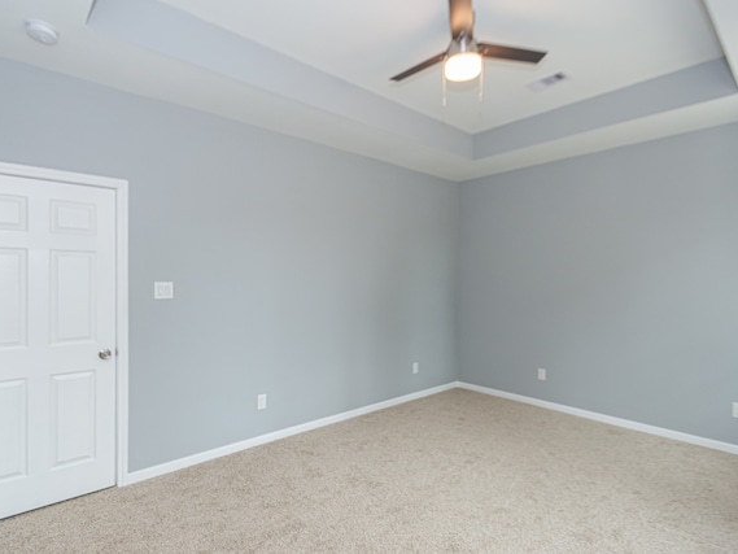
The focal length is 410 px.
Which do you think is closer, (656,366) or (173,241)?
(173,241)

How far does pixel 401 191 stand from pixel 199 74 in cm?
257

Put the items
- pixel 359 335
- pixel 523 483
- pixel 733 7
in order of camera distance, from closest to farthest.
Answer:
pixel 733 7 → pixel 523 483 → pixel 359 335

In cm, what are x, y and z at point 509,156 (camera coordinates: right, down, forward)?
(146, -126, 428)

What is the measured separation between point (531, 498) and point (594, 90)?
10.3ft

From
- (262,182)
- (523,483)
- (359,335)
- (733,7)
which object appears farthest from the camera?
(359,335)

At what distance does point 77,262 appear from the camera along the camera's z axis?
263cm

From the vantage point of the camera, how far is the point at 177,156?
3.02 meters

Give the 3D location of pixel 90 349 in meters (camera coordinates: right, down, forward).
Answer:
(-1.83, 0.48, 2.69)

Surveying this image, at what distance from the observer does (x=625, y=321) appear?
13.0ft

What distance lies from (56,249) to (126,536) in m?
1.74

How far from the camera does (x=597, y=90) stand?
3366 millimetres

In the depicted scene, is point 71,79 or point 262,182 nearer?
point 71,79

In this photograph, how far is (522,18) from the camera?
2.47 meters

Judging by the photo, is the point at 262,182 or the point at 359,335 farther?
the point at 359,335

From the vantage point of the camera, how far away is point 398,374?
466 cm

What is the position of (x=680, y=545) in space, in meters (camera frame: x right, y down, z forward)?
(1.66, 1.43, 2.20)

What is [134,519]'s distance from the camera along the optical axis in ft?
7.82

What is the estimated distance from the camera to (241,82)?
268 cm

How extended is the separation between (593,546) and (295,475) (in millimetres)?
1869

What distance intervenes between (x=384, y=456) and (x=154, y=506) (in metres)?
1.62

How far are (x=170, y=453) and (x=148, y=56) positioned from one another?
2643mm

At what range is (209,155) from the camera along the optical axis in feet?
10.4
